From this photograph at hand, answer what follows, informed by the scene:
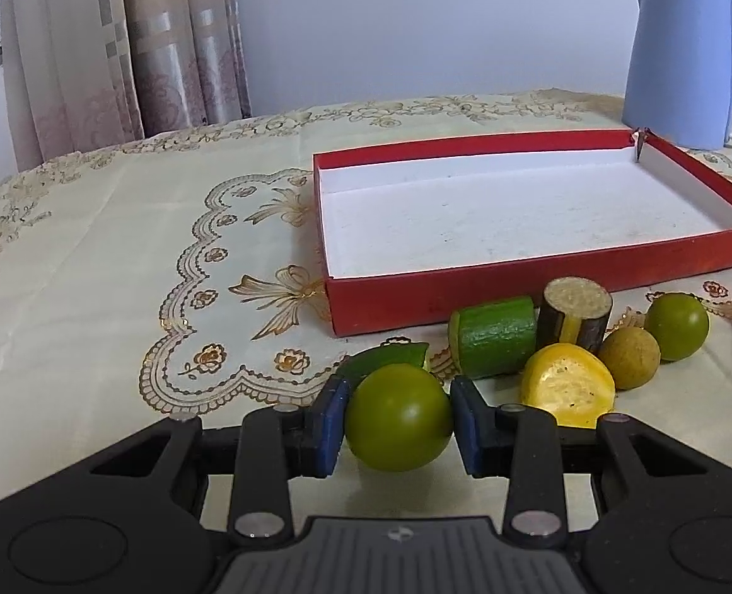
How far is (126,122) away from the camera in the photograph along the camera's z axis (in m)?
0.772

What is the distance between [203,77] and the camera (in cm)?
98.8

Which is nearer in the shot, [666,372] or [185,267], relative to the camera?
[666,372]

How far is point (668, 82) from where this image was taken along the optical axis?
435 mm

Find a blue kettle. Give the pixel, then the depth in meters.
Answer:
(690,59), 0.405 meters

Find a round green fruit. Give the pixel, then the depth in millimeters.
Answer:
(398, 416), 129 millimeters

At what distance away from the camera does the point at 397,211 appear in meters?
0.339

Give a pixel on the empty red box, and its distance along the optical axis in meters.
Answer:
[548, 274], 0.227 meters

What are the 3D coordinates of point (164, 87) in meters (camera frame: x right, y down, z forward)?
(-0.407, -0.407, 0.808)

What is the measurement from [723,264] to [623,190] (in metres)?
0.125

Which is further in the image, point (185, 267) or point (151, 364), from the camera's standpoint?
point (185, 267)

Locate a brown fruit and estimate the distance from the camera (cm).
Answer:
(628, 356), 18.4 cm

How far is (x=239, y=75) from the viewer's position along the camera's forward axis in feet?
3.955

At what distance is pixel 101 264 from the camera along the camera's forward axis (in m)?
0.319

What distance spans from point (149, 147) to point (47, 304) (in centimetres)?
33.7

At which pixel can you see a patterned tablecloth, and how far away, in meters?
(88, 264), 0.321 meters

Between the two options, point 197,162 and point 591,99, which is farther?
point 591,99

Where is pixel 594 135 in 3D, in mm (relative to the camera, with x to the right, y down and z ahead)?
(212, -149, 384)

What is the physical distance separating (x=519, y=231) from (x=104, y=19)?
83.2 centimetres

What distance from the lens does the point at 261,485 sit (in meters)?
0.074

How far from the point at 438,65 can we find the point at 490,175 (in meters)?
0.903

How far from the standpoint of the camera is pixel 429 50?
1.106m
